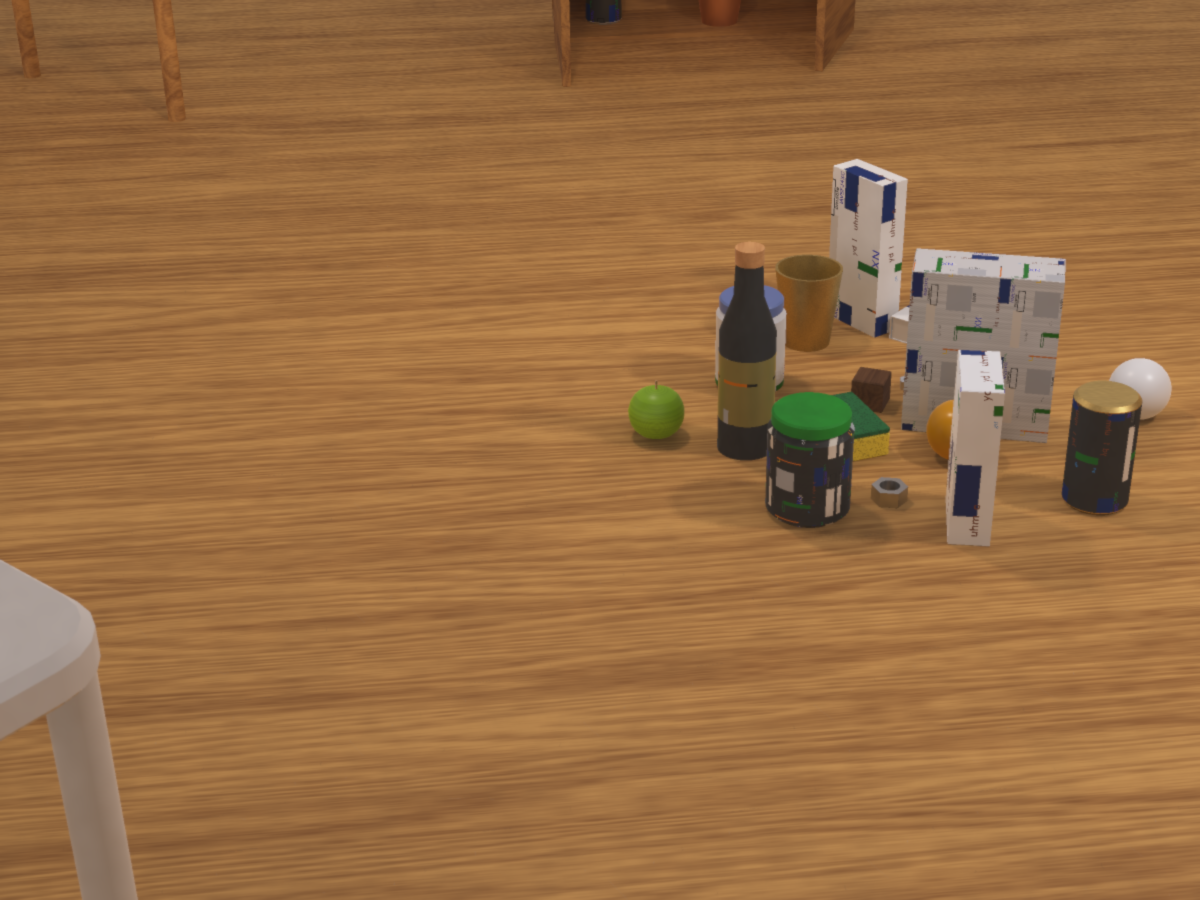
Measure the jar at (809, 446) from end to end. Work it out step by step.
True size: about 13.4 cm
Endpoints: (807, 527), (812, 392)
Size in pixels = sqrt((812 - 807)^2 + (527 - 392)^2) = 135 px
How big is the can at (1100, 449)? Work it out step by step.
True size: about 13.4 cm
Endpoints: (1093, 514), (1109, 381)
Size in pixels = sqrt((1109 - 1093)^2 + (514 - 381)^2) = 134 px
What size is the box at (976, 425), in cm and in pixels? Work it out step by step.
True size: about 18.9 cm
Endpoints: (966, 544), (983, 351)
Size in pixels = sqrt((983 - 966)^2 + (544 - 351)^2) = 194 px
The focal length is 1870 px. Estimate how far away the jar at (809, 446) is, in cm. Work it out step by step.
Distance = focal length * true size / size in pixels = 1870 * 13.4 / 135 = 185.6 cm
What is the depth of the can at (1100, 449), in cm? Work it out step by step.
Distance = focal length * true size / size in pixels = 1870 * 13.4 / 134 = 187.0 cm
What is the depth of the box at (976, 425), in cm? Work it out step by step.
Distance = focal length * true size / size in pixels = 1870 * 18.9 / 194 = 182.2 cm
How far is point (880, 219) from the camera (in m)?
2.170
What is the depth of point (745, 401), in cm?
195.1
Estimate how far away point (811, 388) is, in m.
2.129
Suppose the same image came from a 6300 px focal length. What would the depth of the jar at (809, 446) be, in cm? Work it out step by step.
Distance = focal length * true size / size in pixels = 6300 * 13.4 / 135 = 625.3 cm
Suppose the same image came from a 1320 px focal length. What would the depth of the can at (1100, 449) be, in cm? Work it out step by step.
Distance = focal length * true size / size in pixels = 1320 * 13.4 / 134 = 132.0 cm
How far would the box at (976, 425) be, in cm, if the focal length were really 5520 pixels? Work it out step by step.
Distance = focal length * true size / size in pixels = 5520 * 18.9 / 194 = 537.8 cm
